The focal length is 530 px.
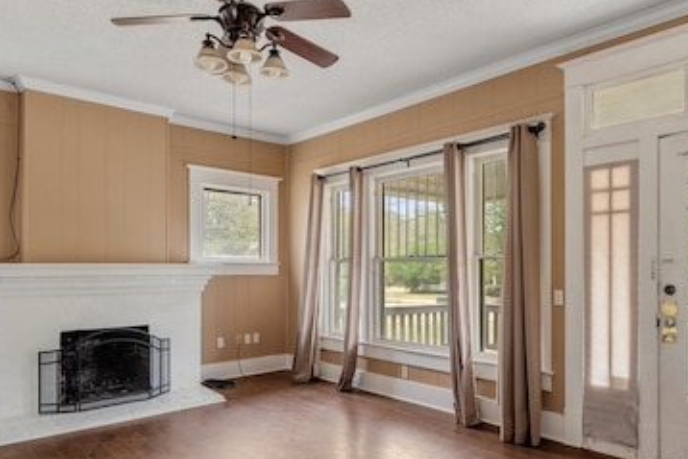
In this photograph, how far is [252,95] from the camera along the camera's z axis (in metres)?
5.34

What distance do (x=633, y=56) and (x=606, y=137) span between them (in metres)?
0.54

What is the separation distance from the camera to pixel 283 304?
22.0ft

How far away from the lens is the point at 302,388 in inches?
221

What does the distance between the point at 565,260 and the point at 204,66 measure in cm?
278

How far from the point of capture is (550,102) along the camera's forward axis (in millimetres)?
4085

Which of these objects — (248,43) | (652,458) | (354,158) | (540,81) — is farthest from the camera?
(354,158)

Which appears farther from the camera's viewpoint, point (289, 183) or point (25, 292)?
point (289, 183)

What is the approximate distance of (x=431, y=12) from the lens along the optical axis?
3.60 meters

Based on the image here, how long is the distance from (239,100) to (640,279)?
4020 mm

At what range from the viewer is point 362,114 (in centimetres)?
579

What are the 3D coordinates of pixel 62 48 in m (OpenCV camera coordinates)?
(-2.12, -1.35, 4.31)

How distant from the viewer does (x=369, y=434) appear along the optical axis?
405 cm

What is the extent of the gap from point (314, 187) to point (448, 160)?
1.98m

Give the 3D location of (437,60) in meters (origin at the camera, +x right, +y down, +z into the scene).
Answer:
(0.77, -1.35, 4.40)

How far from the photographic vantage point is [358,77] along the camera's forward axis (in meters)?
4.78

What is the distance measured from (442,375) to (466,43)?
9.30 feet

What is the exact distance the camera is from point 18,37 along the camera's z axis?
13.5 feet

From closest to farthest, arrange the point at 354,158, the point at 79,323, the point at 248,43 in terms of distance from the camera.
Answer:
the point at 248,43 < the point at 79,323 < the point at 354,158

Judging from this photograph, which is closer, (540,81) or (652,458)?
(652,458)

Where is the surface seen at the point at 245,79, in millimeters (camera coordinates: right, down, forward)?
(-550, -834, 3142)

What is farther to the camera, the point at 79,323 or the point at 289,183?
the point at 289,183

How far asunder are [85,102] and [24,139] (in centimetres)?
63
